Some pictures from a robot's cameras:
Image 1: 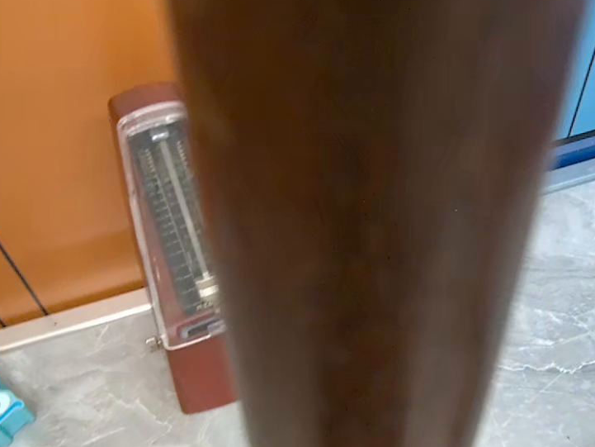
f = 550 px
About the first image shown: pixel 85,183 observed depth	44.5 cm
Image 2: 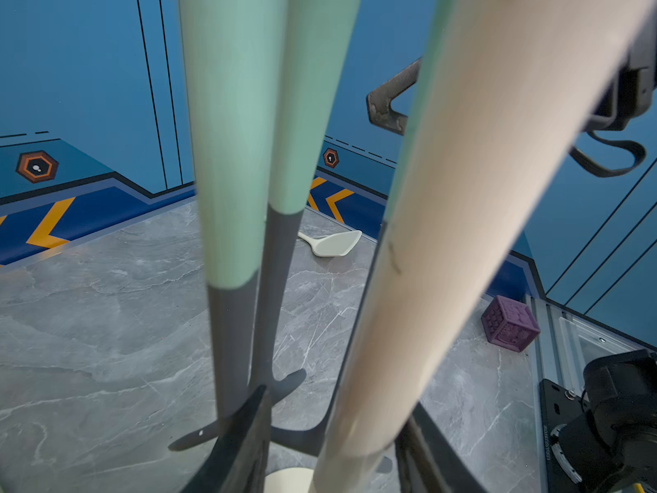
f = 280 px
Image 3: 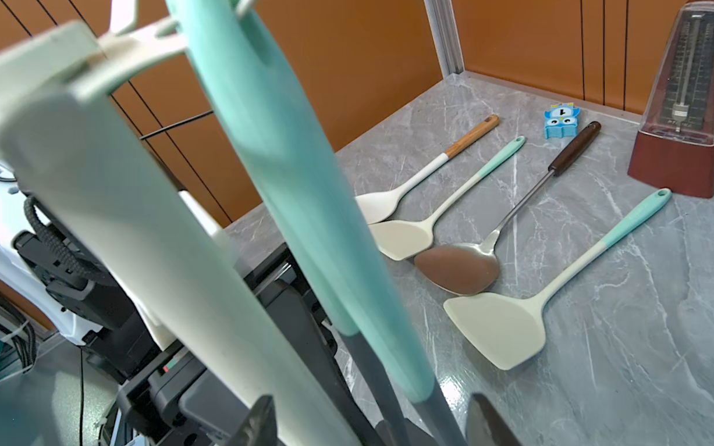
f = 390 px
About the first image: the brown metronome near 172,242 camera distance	34.1 cm
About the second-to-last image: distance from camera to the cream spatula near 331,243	57.2 cm
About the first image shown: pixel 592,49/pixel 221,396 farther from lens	pixel 592,49
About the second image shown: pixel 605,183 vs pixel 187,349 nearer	pixel 187,349
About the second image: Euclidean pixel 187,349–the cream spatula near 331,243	31.1 cm
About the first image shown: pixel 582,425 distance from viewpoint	36.2 cm
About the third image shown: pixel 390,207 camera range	63.6 cm
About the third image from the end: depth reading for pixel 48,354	45.4 cm
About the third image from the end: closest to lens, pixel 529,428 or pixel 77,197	pixel 529,428
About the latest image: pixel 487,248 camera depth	51.5 cm
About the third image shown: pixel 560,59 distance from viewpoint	67.4 cm
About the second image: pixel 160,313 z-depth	39.0 cm
